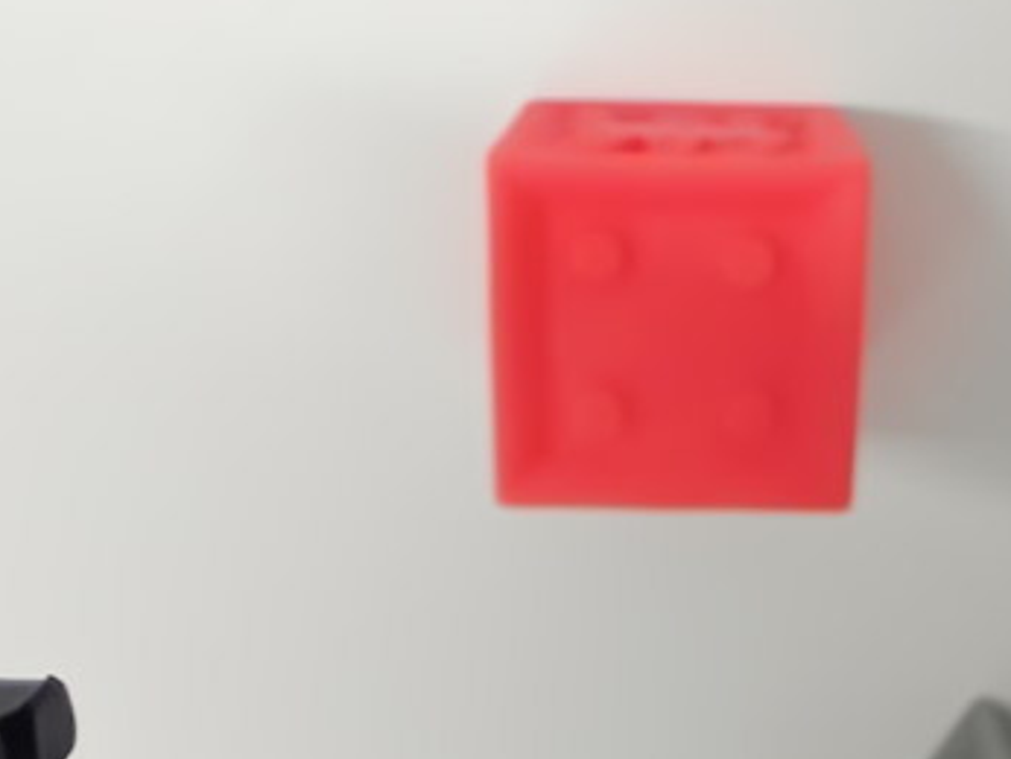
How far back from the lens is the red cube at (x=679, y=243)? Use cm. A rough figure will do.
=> 21 cm
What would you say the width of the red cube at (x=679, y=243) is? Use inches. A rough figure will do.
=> 2 in
